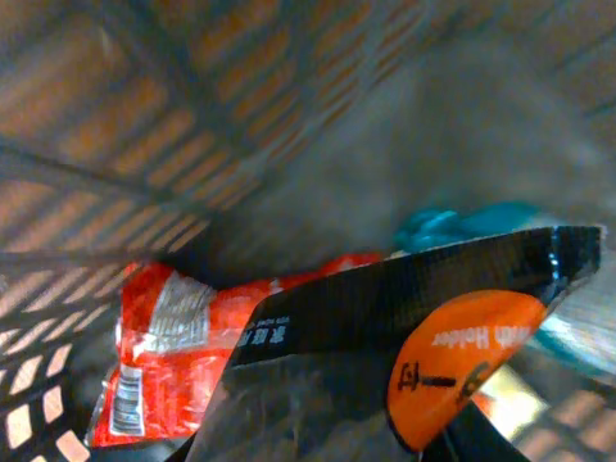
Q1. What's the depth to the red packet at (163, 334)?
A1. about 22.1 cm

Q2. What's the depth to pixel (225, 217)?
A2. about 25.7 cm

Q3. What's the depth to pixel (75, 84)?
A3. about 8.4 cm

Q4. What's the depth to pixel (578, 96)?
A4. about 24.3 cm

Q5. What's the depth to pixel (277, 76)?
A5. about 14.3 cm

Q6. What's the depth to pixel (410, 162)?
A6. about 26.1 cm

